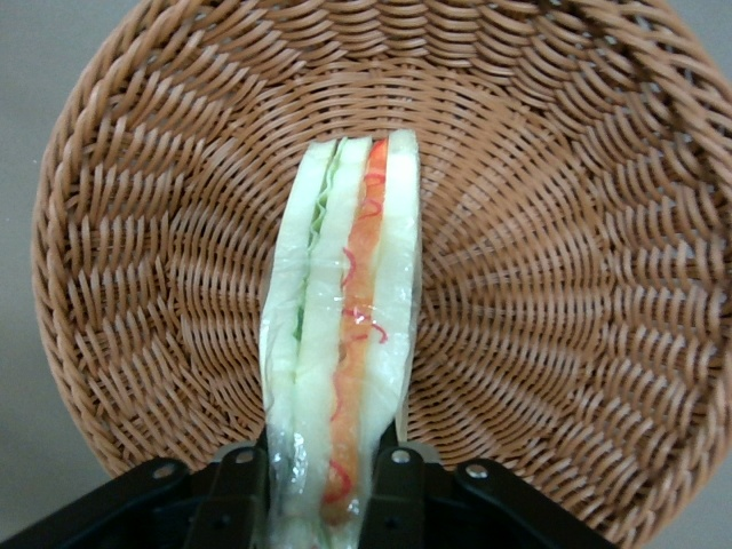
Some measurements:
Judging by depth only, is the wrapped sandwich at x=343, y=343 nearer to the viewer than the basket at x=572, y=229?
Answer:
Yes.
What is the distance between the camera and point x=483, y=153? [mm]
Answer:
Around 196 mm.
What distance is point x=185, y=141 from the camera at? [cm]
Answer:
Around 20.0 cm.
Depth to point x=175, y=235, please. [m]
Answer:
Around 0.221 m.
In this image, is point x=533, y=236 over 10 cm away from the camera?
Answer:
Yes.
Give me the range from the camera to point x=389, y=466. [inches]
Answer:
Around 4.5 in.
